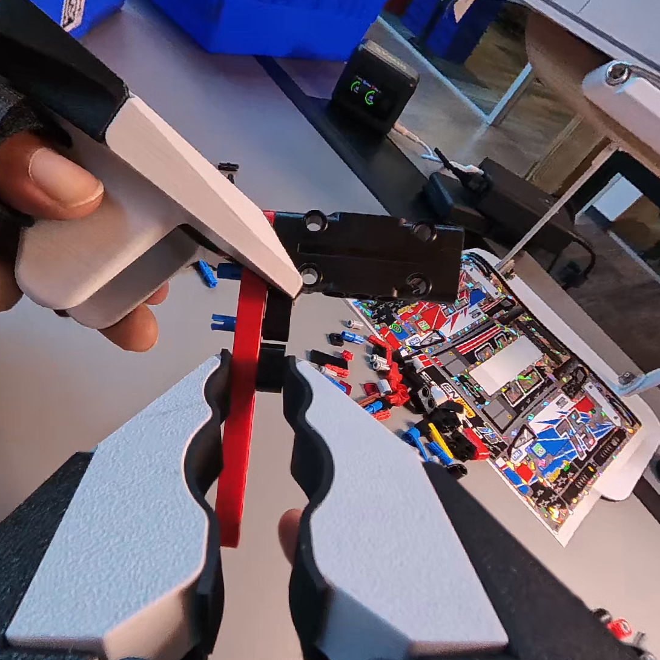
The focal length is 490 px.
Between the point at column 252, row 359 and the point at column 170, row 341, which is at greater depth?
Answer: The point at column 170, row 341.
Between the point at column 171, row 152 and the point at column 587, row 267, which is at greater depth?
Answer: The point at column 587, row 267.
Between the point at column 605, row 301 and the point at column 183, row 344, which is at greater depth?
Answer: The point at column 605, row 301.
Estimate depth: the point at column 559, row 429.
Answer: 0.360 meters.
